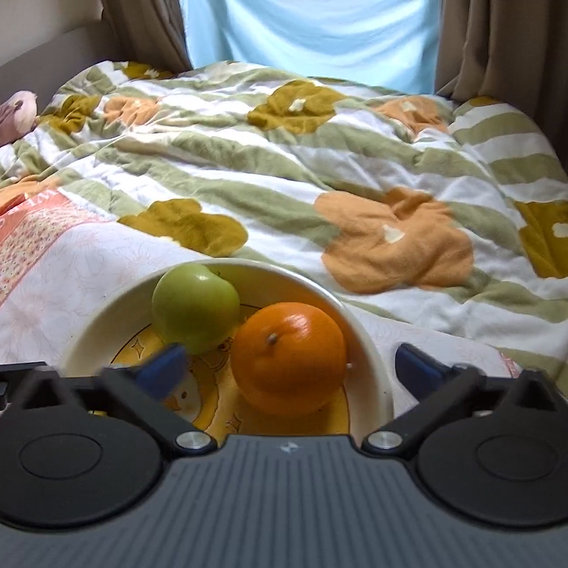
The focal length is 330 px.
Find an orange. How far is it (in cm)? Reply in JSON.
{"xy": [289, 351], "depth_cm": 14.6}
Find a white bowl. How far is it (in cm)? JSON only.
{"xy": [262, 285], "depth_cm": 20.8}
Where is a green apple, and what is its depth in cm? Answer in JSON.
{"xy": [194, 304], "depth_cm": 17.6}
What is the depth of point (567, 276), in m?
0.396
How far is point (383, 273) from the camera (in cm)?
46.5
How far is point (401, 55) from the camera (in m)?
1.007
